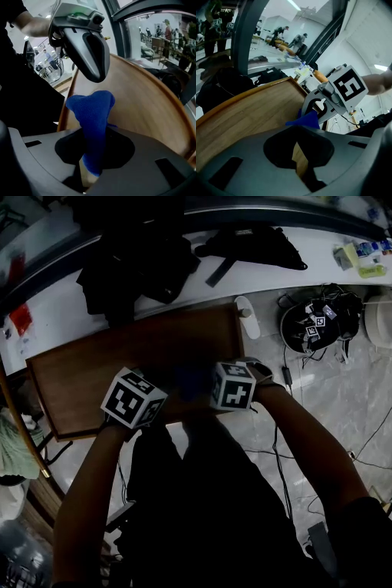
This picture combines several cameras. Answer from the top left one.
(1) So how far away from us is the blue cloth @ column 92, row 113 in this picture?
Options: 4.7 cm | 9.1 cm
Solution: 9.1 cm
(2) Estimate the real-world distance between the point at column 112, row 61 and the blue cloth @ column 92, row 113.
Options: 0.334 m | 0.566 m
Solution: 0.334 m
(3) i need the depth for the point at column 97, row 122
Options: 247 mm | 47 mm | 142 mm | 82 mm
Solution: 82 mm
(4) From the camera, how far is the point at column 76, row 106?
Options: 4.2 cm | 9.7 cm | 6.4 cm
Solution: 9.7 cm
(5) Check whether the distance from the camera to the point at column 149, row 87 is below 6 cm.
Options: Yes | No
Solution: No
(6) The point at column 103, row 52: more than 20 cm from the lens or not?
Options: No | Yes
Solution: No
